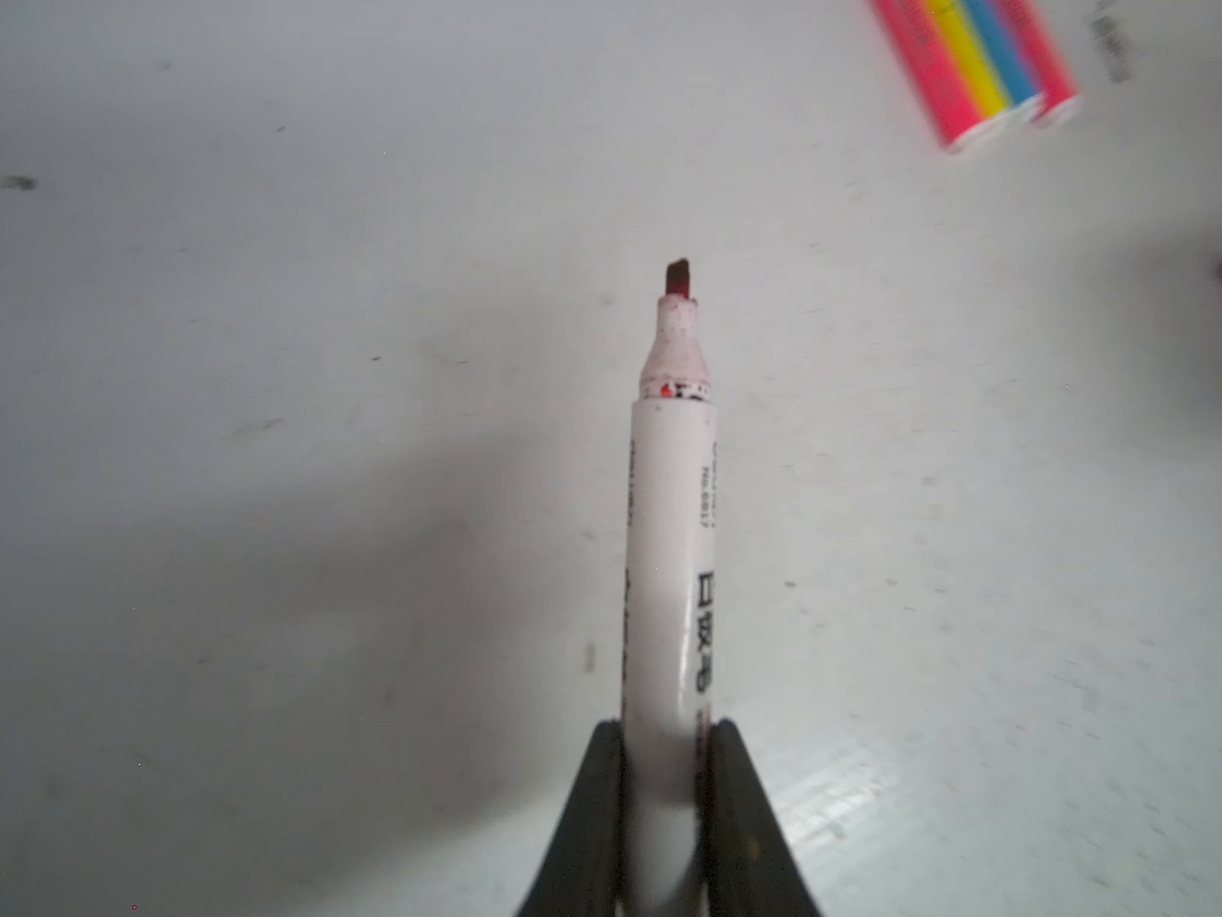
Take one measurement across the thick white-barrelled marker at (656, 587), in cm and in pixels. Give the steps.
Physical size: about 1.4 cm
Edge pixels: (625, 587), (713, 589)
Size in the image = sqrt((713 - 625)^2 + (589 - 587)^2) = 88 px
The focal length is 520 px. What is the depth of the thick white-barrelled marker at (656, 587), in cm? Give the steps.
Distance = focal length * physical size / size in the image = 520 * 1.4 / 88 = 8.3 cm
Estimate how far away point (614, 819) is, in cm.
7.0
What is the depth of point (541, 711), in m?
0.139
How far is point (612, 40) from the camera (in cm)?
19.8
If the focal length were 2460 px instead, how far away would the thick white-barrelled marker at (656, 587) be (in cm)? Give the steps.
Distance = focal length * physical size / size in the image = 2460 * 1.4 / 88 = 39.1 cm
